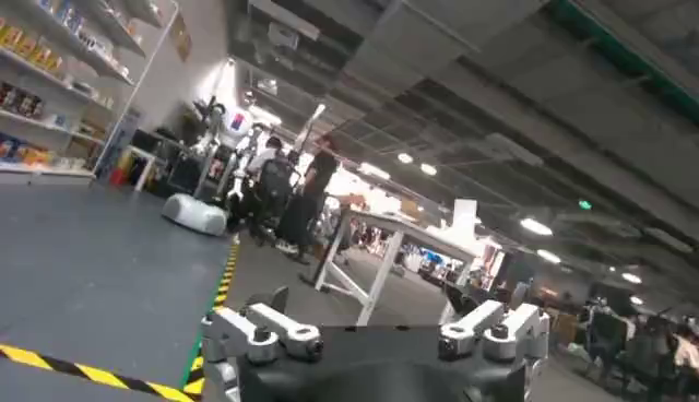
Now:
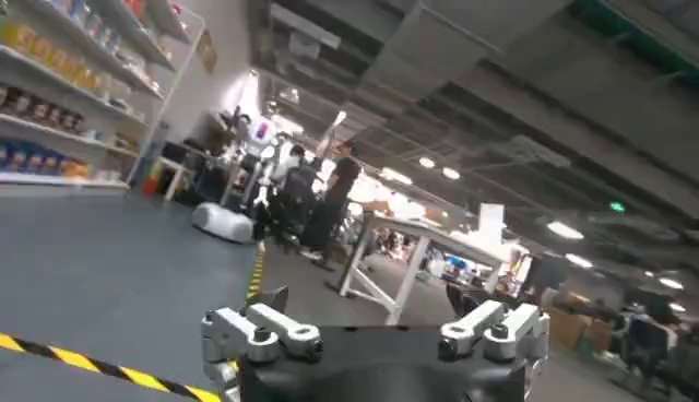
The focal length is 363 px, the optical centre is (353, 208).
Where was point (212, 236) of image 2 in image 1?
[183, 228]
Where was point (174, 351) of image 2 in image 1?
[136, 346]
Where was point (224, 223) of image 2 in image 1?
[197, 215]
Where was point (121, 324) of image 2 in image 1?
[80, 319]
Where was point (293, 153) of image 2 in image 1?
[269, 145]
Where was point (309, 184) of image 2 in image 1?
[286, 176]
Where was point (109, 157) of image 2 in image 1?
[73, 144]
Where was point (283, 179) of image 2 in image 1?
[259, 171]
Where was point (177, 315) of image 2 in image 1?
[142, 309]
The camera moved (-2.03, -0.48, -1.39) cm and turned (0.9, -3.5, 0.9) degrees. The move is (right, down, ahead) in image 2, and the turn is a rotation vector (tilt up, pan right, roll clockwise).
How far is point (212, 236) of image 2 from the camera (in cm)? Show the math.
In image 1: (183, 228)
Lens distortion: small
Corrected for the turn = (183, 228) rotated by (-0.9, 3.5, -0.9) degrees = (210, 236)
Shift in x = 210 - 212 = -2 px, too small to triangulate
Estimated depth ~ 389.7 cm
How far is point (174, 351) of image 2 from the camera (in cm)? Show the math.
In image 1: (136, 346)
Lens distortion: small
Corrected for the turn = (136, 346) rotated by (-0.9, 3.5, -0.9) degrees = (166, 351)
Shift in x = 166 - 174 = -8 px, too small to triangulate
Estimated depth ~ 123.3 cm
